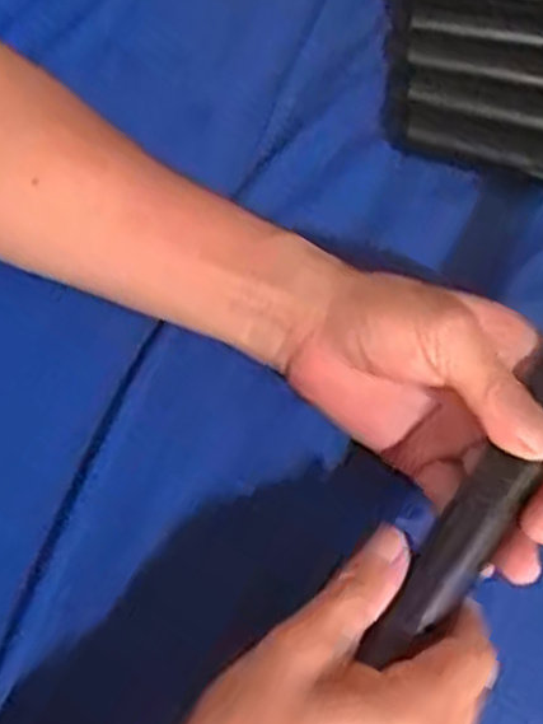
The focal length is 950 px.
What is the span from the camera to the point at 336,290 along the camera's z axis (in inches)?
15.97

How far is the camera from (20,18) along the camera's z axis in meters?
0.542

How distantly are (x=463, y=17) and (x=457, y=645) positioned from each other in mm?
339

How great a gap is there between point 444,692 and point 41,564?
190mm

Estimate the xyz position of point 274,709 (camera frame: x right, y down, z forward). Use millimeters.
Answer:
(1, 115, 326)

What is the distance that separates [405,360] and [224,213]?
0.108m

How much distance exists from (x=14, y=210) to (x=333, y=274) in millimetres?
149

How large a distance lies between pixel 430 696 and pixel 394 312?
14.5 cm

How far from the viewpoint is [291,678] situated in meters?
0.331

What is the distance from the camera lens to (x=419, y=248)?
1.650 feet

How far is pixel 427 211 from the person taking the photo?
19.73 inches

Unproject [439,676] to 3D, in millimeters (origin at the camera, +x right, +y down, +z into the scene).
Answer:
(57, 107, 334)

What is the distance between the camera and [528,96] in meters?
0.507

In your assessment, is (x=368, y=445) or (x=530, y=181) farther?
(x=530, y=181)

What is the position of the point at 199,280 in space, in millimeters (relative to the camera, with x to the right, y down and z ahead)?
(-33, -37, 427)

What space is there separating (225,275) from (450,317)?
0.104 meters

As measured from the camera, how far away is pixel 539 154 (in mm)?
493

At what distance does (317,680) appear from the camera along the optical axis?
1.085 ft

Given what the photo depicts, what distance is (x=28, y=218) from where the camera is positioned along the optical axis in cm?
42.9
